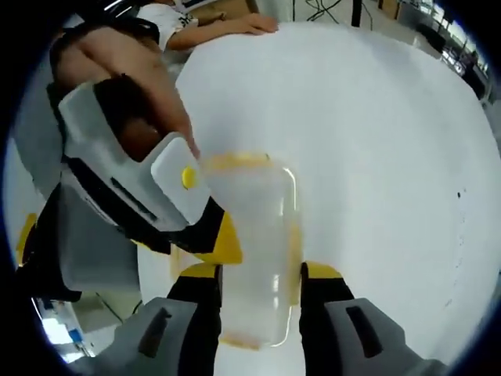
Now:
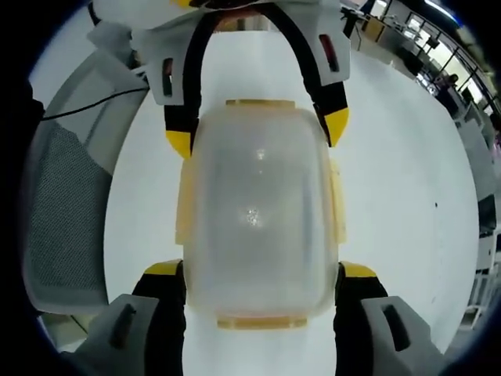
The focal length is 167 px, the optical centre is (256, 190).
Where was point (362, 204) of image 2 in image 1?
[367, 190]
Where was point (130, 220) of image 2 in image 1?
hidden
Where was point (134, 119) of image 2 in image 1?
hidden
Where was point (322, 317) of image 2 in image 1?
hidden
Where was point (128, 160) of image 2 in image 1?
hidden
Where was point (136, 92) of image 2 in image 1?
hidden
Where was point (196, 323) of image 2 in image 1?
hidden
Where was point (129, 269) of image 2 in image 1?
hidden
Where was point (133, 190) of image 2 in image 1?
hidden
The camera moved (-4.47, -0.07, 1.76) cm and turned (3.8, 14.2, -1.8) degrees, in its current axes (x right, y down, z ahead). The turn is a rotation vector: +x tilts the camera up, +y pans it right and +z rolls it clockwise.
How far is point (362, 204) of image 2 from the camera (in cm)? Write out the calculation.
Same point in image 1: (367, 190)
Lens distortion: too large to triangulate
Depth by eye ≈ 18.2 cm
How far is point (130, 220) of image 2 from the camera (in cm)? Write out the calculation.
Same point in image 1: hidden, so can't triangulate
Depth by eye ≈ 17.3 cm
